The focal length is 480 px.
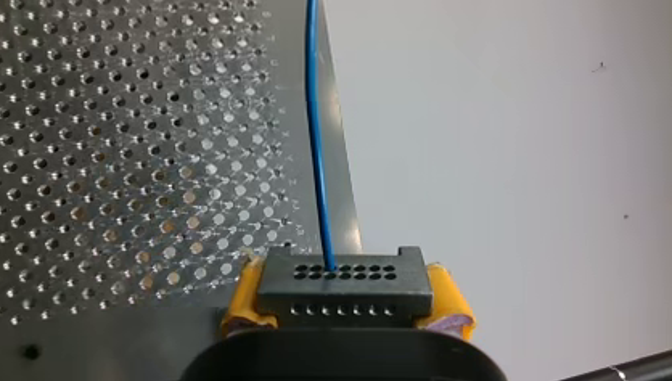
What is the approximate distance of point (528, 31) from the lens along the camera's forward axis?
1217 millimetres

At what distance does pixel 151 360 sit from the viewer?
1.195 feet

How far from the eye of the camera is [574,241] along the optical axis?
3.908ft

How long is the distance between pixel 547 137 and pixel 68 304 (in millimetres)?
1130

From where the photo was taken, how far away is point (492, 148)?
1.16 meters

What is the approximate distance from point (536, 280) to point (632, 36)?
70.4 centimetres

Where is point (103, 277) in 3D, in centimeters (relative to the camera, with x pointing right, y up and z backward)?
(-17.4, -6.5, -36.5)

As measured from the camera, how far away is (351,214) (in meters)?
0.41

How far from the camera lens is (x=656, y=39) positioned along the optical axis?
1305mm

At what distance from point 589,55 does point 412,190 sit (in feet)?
1.98

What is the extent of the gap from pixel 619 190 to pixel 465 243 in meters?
0.45

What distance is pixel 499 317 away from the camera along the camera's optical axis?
1.13m

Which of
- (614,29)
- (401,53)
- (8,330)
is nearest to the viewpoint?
(8,330)

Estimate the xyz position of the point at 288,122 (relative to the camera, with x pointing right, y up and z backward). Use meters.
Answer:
(-0.039, 0.056, -0.402)

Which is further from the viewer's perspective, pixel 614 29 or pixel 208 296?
pixel 614 29

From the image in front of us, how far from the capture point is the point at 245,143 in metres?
0.39

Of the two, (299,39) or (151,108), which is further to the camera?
(299,39)
